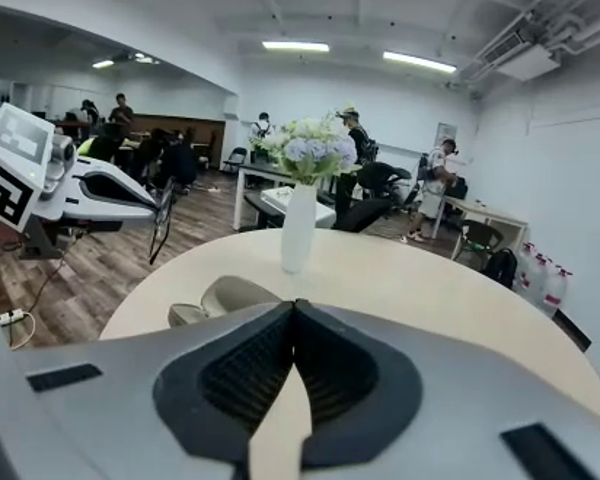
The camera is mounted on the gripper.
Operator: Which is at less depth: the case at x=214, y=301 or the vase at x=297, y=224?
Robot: That would be the case.
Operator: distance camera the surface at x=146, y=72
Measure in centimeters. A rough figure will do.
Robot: Close to 400 cm.
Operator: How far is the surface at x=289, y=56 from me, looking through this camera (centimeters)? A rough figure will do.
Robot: I'd estimate 350 cm.
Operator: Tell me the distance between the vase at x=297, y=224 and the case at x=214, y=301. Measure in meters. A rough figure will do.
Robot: About 0.23 m.
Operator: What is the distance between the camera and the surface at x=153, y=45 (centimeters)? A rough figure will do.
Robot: About 201 cm.
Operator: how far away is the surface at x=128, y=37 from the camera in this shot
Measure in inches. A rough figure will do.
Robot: 64 in, roughly.
